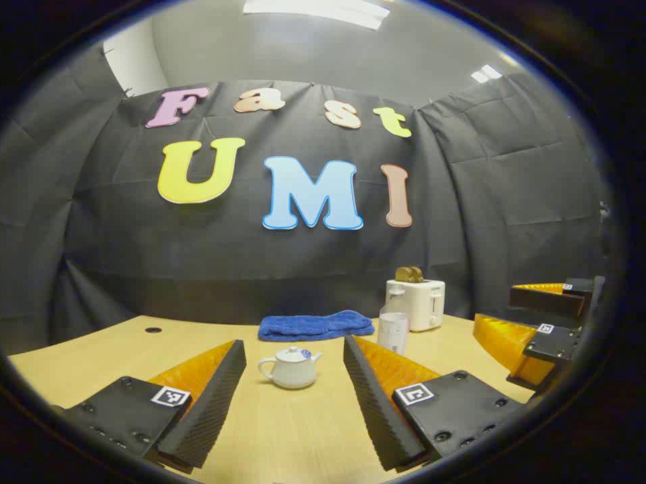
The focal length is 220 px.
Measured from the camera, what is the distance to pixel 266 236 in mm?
734

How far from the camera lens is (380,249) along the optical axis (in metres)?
0.843

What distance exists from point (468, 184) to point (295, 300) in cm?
104.5

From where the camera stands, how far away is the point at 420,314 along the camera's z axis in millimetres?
572

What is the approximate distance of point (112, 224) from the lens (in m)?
0.567

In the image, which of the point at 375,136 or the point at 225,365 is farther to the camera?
the point at 375,136

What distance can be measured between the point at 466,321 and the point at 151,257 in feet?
3.830

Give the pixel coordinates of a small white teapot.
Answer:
[292,367]

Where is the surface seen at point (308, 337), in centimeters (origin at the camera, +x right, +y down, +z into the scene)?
(-3.3, 30.6, 55.1)

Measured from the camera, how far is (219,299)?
2.163ft

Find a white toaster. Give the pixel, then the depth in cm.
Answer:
(417, 301), 58.5 cm

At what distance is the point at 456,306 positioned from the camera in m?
0.841

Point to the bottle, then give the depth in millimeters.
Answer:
(393, 331), 350 millimeters

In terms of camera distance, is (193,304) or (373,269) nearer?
(193,304)

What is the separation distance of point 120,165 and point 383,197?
1.249m

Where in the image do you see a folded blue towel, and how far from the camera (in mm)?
[315,326], 613 mm

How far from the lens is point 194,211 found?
0.679 metres

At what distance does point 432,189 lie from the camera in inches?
38.00

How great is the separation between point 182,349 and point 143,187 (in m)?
0.734

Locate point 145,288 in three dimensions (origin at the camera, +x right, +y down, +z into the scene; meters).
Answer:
(-0.652, 0.194, 0.582)

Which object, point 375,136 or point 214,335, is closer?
point 214,335
